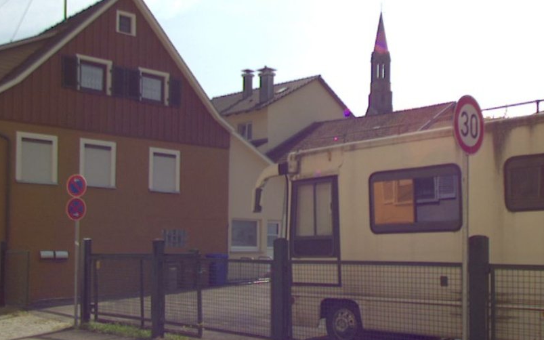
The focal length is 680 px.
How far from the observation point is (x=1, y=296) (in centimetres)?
1713

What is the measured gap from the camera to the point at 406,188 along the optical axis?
29.1ft

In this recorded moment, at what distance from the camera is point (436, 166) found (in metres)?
8.52

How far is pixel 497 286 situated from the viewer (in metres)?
6.71

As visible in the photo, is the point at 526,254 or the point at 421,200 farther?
the point at 421,200

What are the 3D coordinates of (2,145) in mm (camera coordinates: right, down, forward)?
(-7471, -634, 18928)

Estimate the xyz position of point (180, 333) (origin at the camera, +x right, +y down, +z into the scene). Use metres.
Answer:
(-1.47, 2.56, 10.72)

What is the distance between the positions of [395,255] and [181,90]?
15578 mm

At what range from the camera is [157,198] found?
2219 cm

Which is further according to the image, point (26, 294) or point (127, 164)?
point (127, 164)

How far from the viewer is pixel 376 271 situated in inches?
358

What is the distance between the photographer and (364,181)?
367 inches

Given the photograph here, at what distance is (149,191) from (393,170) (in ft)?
46.7

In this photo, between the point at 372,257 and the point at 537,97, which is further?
the point at 372,257

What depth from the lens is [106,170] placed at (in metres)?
21.0

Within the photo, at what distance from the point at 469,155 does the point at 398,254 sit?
5.17 feet

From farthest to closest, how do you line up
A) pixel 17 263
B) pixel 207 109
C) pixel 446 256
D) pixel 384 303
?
pixel 207 109, pixel 17 263, pixel 384 303, pixel 446 256

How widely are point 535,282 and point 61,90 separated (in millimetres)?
16110

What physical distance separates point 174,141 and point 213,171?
71.7 inches

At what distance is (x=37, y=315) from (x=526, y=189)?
11.7 m

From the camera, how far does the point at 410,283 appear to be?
28.6 ft

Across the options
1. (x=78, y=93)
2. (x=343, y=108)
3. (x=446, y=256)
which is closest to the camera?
(x=446, y=256)

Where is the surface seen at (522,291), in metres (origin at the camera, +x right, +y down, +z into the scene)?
(2.87, 1.36, 7.63)
